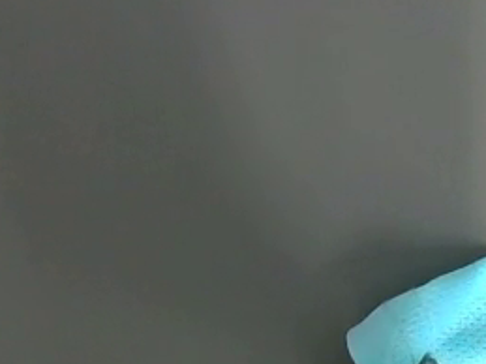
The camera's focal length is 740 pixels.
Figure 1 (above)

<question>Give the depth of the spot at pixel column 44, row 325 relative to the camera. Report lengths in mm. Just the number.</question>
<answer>146</answer>
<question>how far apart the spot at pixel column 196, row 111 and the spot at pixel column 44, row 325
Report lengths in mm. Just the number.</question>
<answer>50</answer>
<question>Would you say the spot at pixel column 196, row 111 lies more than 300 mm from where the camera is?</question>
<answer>no</answer>
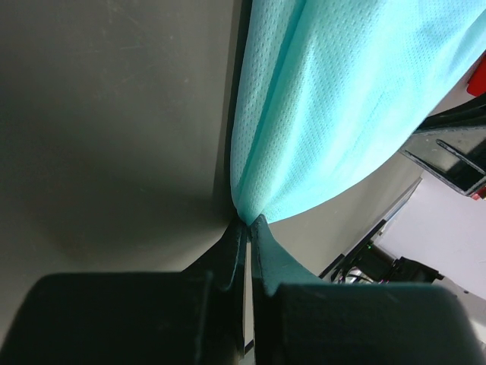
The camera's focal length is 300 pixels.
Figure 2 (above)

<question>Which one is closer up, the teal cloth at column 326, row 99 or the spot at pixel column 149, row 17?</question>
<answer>spot at pixel column 149, row 17</answer>
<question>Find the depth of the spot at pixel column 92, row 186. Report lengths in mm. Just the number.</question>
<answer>79</answer>
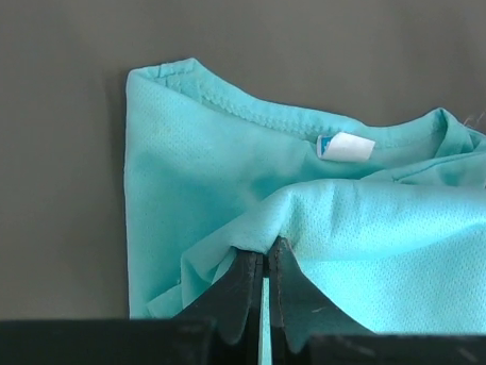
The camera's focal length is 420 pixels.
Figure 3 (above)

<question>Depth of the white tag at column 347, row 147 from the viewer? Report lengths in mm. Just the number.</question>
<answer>214</answer>
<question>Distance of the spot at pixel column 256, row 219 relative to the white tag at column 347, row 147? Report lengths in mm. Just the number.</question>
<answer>96</answer>
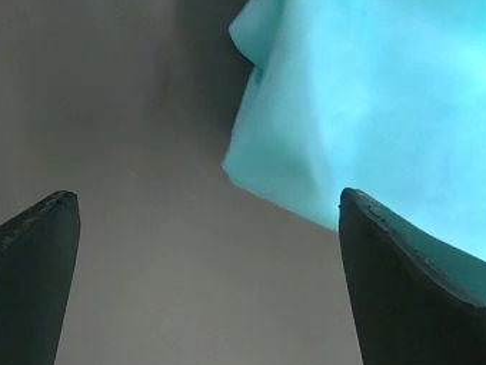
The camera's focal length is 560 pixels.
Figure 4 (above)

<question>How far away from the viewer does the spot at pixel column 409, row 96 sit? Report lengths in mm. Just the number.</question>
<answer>167</answer>
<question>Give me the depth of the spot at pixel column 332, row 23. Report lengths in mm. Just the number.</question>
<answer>151</answer>
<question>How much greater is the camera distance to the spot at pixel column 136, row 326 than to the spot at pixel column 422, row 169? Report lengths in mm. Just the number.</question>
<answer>29</answer>
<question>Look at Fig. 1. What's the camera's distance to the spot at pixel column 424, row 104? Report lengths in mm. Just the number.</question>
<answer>133</answer>
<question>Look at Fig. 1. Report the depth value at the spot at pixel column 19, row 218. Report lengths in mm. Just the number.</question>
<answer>142</answer>
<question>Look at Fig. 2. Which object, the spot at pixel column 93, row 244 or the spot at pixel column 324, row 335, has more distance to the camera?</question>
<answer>spot at pixel column 93, row 244</answer>
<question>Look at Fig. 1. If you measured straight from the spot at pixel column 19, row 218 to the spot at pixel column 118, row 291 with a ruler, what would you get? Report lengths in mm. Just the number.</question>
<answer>21</answer>
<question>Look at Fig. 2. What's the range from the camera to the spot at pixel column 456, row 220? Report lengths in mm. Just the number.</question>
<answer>760</answer>
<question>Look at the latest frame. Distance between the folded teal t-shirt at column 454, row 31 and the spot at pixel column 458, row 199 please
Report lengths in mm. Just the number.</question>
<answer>52</answer>
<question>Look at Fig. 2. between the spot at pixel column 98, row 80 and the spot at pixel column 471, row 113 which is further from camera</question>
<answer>spot at pixel column 471, row 113</answer>
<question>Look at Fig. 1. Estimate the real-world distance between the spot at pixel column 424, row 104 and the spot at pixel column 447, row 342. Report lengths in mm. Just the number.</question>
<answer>45</answer>
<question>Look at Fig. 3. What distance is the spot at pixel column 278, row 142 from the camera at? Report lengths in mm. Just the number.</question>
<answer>201</answer>
